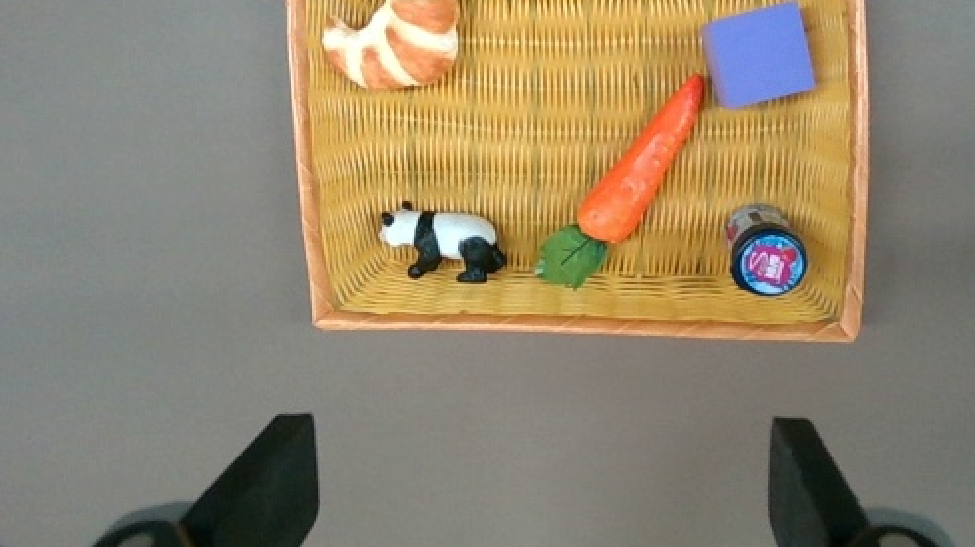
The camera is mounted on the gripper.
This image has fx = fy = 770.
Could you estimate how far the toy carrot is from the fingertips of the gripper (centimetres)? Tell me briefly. 40.0 cm from the fingertips.
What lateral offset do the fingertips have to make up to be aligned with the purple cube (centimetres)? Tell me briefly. Approximately 12.2 cm to the right.
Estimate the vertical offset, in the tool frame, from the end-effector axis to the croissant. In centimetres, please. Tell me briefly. 11.5 cm up in the wrist view.
